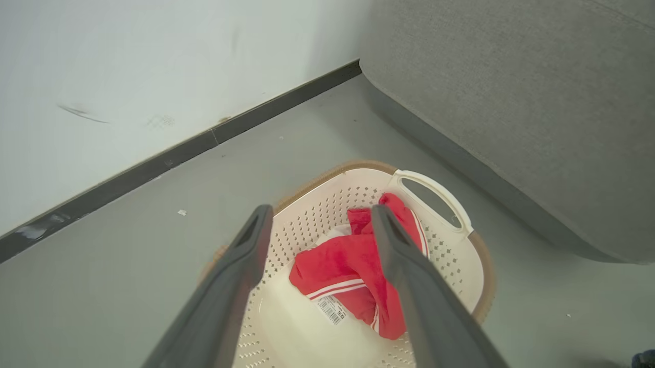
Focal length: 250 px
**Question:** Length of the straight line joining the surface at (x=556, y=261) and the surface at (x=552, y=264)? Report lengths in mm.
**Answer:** 10mm.

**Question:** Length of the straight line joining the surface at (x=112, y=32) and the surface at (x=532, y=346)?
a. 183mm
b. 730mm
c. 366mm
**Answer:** b. 730mm

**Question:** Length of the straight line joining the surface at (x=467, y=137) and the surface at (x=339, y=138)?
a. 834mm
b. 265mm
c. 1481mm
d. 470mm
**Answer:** b. 265mm

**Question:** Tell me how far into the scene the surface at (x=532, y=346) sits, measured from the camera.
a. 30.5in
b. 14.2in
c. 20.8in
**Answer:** b. 14.2in

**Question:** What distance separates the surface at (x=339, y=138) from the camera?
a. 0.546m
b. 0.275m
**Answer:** a. 0.546m

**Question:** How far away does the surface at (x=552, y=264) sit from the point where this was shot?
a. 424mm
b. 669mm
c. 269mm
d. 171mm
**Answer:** a. 424mm

